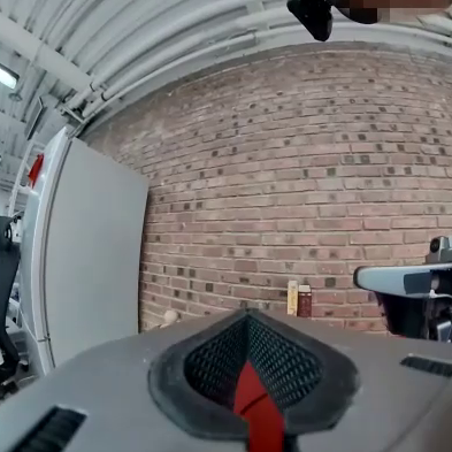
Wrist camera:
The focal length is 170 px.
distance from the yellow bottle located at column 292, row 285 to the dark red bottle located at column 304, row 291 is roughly 45 mm
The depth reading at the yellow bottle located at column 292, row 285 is 524 mm.
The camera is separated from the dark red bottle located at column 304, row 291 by 523 mm.
